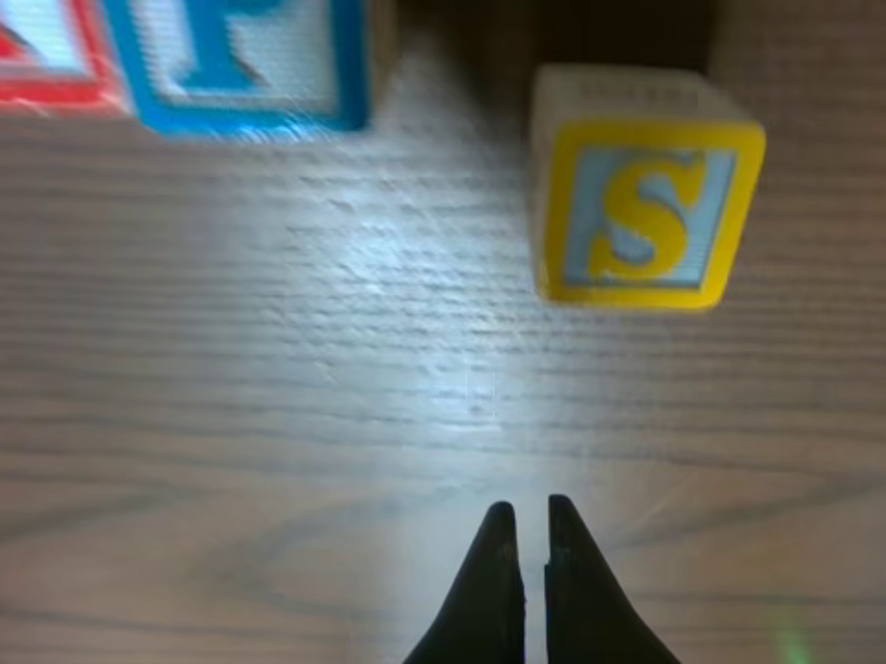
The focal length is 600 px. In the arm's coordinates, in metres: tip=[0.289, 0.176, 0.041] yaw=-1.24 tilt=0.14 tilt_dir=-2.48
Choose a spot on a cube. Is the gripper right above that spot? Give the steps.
Cube: at (650, 146)
Where the gripper would land: (505, 360)
Error right in the picture ≈ 0.019 m
Error up in the picture ≈ 0.058 m
Picture right, in the arm's axes = (cos(yaw), sin(yaw)) = (cos(-1.24), sin(-1.24)) = (0.325, -0.946)
Picture up, in the arm's axes = (-sin(yaw), cos(yaw)) = (0.946, 0.325)
Move = error right · picture right + error up · picture up = 0.019 · (0.325, -0.946) + 0.058 · (0.946, 0.325) = (0.061, 0.001) m
Goal = tip + move = (0.289, 0.176) + (0.061, 0.001) = (0.350, 0.177) m
Distance to move = √(0.061² + 0.001²) = 0.061 m
Lined up (within 0.02 m)? 0.061 ≥ 0.02, so no
